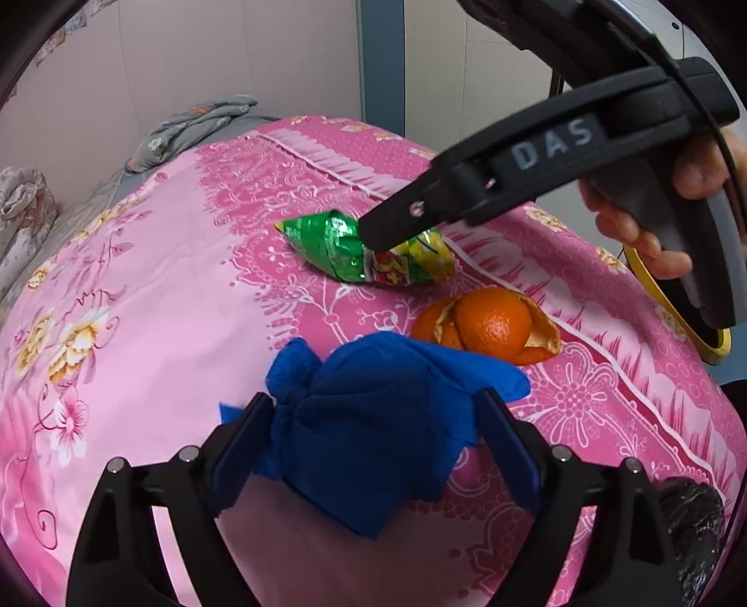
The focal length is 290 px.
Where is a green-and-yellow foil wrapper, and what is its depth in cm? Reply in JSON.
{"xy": [325, 239], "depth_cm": 15.2}
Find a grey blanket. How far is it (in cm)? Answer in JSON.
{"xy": [185, 129], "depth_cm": 64.6}
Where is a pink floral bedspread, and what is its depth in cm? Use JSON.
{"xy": [164, 313], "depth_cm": 16.4}
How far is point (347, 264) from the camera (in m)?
0.158
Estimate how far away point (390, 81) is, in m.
1.082
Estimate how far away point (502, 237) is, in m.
0.204
